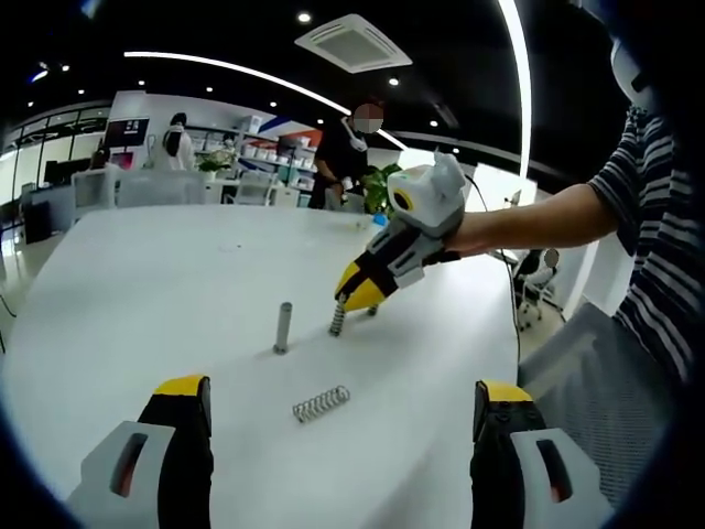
Compute the norm of the vector from the spot at pixel 456,345 to the spot at pixel 506,410. Measure in cm. Format: JSON
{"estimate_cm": 28.3}
Which of the spot at pixel 506,410 and the spot at pixel 456,345 is at the front, depth-wise? Format: JSON
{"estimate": "spot at pixel 506,410"}
Depth comparison between the spot at pixel 201,358 and the spot at pixel 360,190: which is farther? Format: JSON
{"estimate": "spot at pixel 360,190"}
Determine whether the spot at pixel 430,344 is positioned farther from the camera than the spot at pixel 251,198. Format: JSON
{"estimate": false}
What distance is the spot at pixel 218,403 from the camera at (cm)? Format: JSON
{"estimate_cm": 14.8}
Distance between the spot at pixel 430,344 and the spot at pixel 360,190 please
Measure in cm. Format: JSON
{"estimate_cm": 137.7}
distance from the spot at pixel 218,403 to the spot at pixel 251,198 (cm)? Format: JSON
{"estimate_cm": 301.5}
